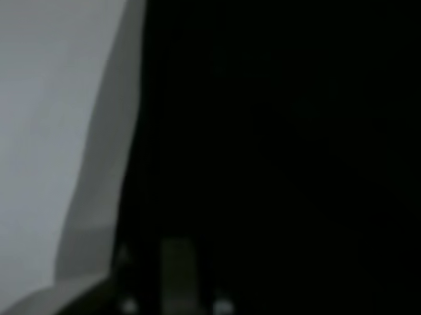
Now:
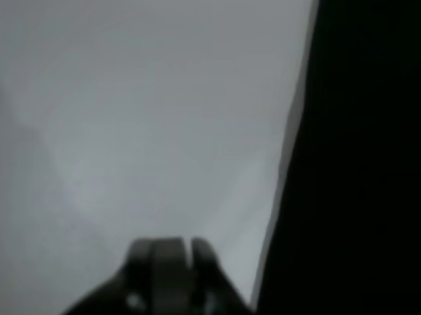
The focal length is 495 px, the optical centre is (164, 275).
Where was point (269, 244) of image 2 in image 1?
[68, 222]
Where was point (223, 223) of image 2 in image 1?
out of view
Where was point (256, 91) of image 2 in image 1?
out of view
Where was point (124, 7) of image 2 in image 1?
out of view
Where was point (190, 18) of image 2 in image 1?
out of view
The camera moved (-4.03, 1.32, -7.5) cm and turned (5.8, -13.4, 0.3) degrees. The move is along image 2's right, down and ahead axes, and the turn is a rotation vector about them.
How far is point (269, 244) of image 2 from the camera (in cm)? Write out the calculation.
In image 1: (68, 222)
Lens distortion: small
With the camera's turn undone = (68, 222) rotated by (-5.8, 13.4, -0.3) degrees = (185, 273)
Shift in x = 185 - 269 = -84 px
Pixels from centre = 185 - 164 = 21 px
Depth = (focal length · move right - pixels from centre · move ahead) / shift = (495 · (-4.03) - 21 · (-7.5)) / (-84) = (-1994.85 - (-157.5)) / (-84) = -1837.35 / (-84) = 21.9 cm
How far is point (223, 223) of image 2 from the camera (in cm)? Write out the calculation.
In image 1: out of view, so can't triangulate
Estimated depth ≈ 21.9 cm
